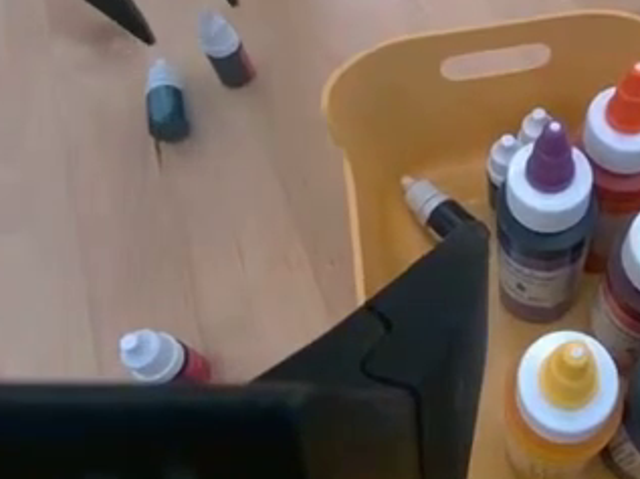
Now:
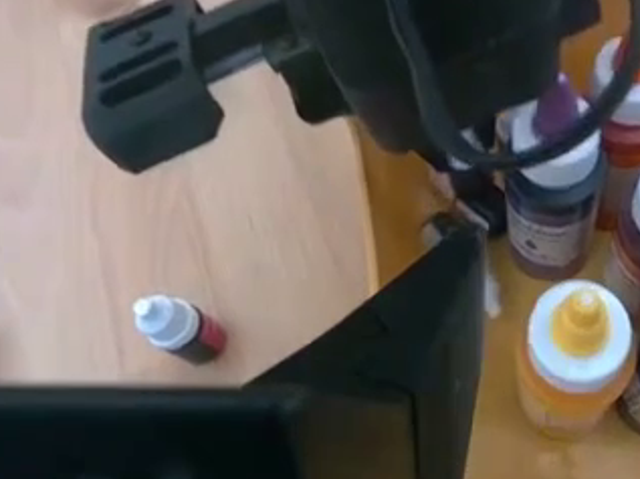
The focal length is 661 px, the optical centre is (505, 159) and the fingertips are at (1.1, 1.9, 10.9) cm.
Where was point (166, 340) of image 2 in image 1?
[151, 375]
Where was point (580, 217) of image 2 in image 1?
[569, 261]
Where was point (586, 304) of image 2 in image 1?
[575, 355]
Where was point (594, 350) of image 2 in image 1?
[581, 401]
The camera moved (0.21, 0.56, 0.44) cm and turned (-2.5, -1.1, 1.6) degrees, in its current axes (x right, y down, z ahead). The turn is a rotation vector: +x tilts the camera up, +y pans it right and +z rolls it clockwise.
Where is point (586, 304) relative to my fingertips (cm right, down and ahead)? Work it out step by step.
In image 1: (575, 355)
Lens distortion: small
With the camera's turn undone = (575, 355) rotated by (2.5, 1.1, -1.6) degrees = (592, 322)
Shift in y = 322 - 304 = 18 px
Pixels from centre = 322 - 159 = 163 px
Depth = (focal length * move down - pixels from centre * move ahead) / shift = (661 * 0.56 - 163 * 0.44) / 18 = (370.16 - 71.72) / 18 = 298.44 / 18 = 16.6 cm
Right of the camera = (x - centre x) * depth / focal length = (586 - 505) * 16.6 / 661 = 2.0 cm
Down from the camera = (y - centre y) * depth / focal length = (304 - 159) * 16.6 / 661 = 3.6 cm
Offset = (right, down, depth) - fingertips = (2.0, 3.6, 16.6) - (1.1, 1.9, 10.9) = (0.9, 1.7, 5.7) cm
If I closed now, would that point be between the fingertips? no
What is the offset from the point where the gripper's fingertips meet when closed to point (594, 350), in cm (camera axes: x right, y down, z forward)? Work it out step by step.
In image 1: (581, 401)
Lens distortion: small
With the camera's turn undone = (581, 401) rotated by (2.5, 1.1, -1.6) degrees = (599, 367)
Shift in y = 367 - 350 = 17 px
Pixels from centre = 367 - 159 = 208 px
Depth = (focal length * move down - pixels from centre * move ahead) / shift = (661 * 0.56 - 208 * 0.44) / 17 = (370.16 - 91.52) / 17 = 278.64 / 17 = 16.4 cm
Right of the camera = (x - centre x) * depth / focal length = (594 - 505) * 16.4 / 661 = 2.2 cm
Down from the camera = (y - centre y) * depth / focal length = (350 - 159) * 16.4 / 661 = 4.7 cm
Offset = (right, down, depth) - fingertips = (2.2, 4.7, 16.4) - (1.1, 1.9, 10.9) = (1.1, 2.8, 5.5) cm
If I closed now, would that point be between the fingertips? no
